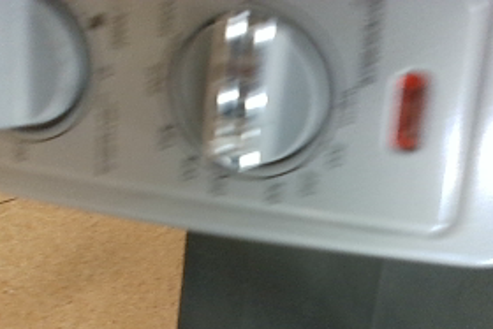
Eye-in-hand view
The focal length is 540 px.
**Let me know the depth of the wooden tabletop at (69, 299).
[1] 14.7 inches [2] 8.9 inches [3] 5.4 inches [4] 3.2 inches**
[1]

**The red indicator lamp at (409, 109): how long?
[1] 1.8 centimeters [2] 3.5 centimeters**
[1]

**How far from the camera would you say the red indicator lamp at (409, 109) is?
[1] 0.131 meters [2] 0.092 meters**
[1]

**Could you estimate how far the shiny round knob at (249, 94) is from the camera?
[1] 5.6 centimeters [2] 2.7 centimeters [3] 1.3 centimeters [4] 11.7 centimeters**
[4]

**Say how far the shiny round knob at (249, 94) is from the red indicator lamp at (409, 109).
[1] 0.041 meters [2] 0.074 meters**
[1]

